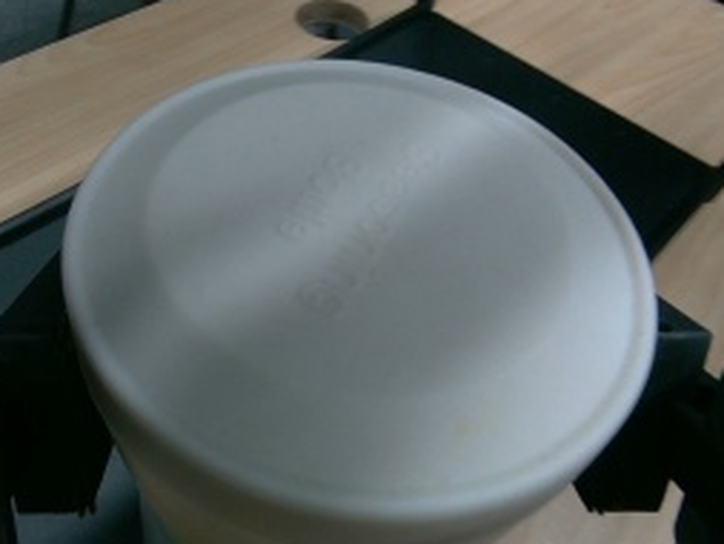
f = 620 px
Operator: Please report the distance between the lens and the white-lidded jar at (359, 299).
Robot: 69 mm
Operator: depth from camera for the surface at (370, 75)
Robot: 96 mm
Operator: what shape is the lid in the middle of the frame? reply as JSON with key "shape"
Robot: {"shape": "round"}
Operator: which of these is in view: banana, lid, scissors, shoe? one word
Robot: lid
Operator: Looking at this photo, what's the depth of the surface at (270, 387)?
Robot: 60 mm
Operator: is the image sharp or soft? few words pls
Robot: soft, slightly blurry
